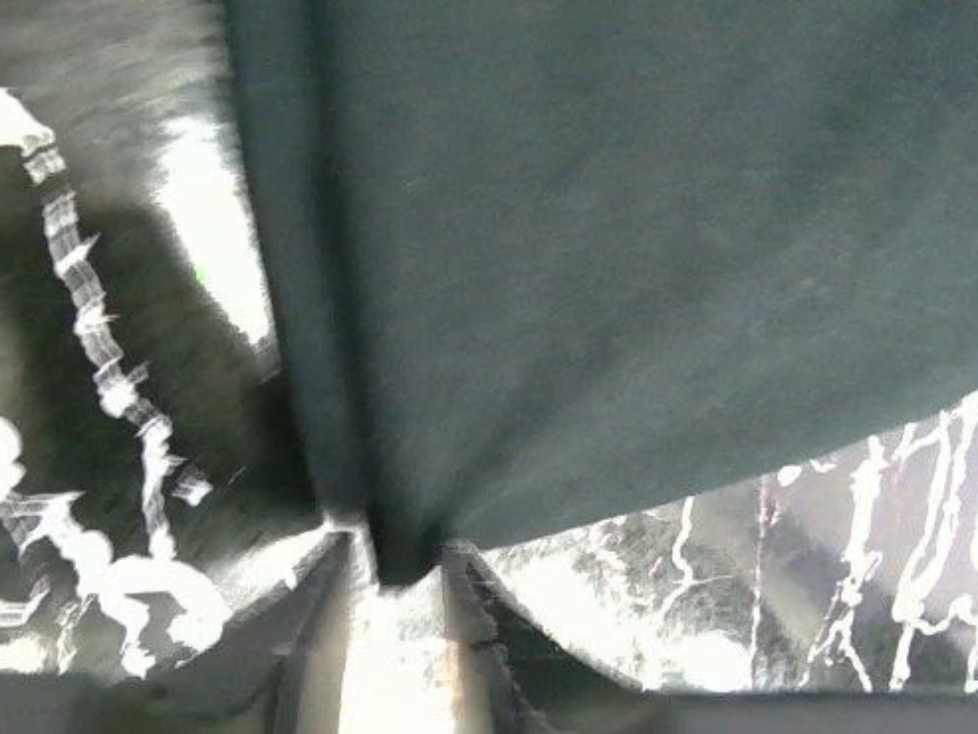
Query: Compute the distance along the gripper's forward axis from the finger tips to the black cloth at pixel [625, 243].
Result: Approx. 0.049 m.
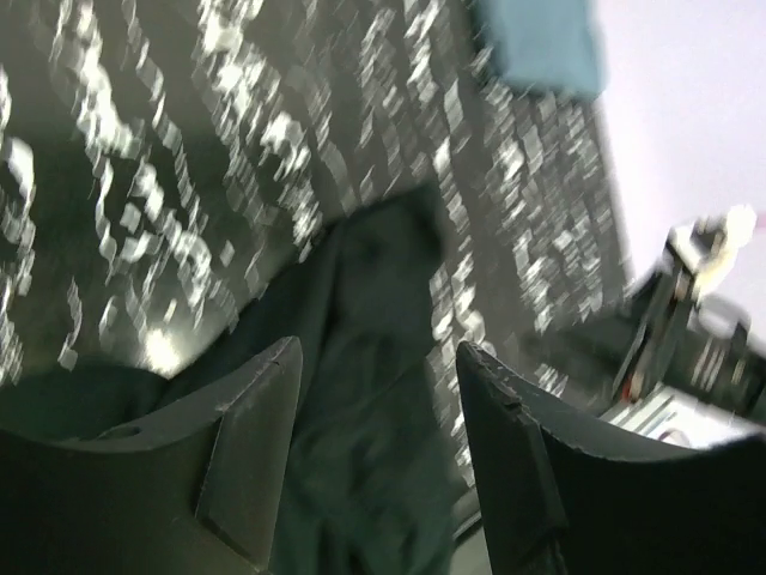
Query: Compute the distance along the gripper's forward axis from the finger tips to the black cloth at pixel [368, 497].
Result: Approx. 0.031 m.
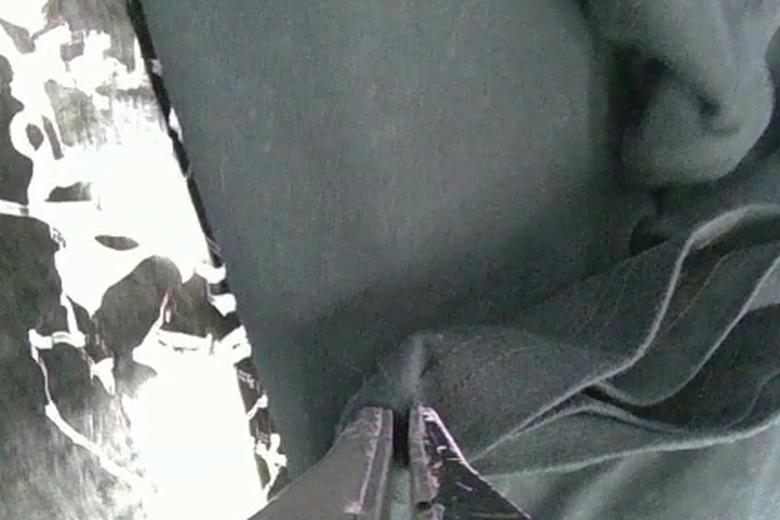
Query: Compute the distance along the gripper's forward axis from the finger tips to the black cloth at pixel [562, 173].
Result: Approx. 0.085 m.
